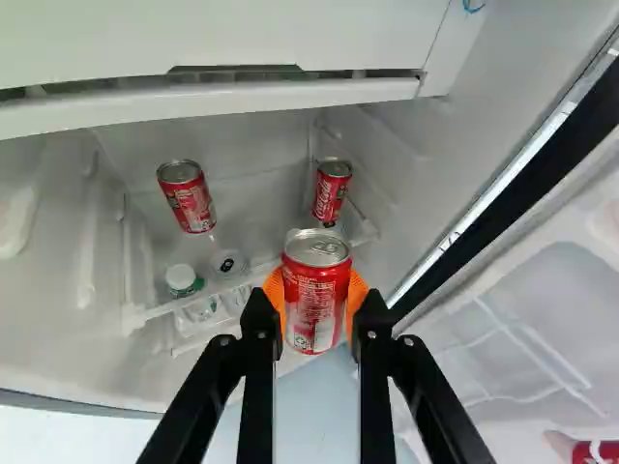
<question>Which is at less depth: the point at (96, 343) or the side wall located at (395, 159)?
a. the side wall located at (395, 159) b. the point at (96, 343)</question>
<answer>b</answer>
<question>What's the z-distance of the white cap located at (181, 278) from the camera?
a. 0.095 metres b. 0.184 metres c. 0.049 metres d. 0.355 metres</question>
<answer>d</answer>
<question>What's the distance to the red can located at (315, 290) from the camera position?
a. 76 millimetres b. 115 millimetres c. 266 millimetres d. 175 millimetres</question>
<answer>d</answer>
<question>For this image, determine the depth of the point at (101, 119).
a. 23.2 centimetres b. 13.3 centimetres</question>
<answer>b</answer>
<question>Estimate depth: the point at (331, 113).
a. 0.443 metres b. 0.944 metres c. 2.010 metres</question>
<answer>a</answer>
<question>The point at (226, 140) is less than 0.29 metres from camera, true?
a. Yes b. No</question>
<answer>b</answer>
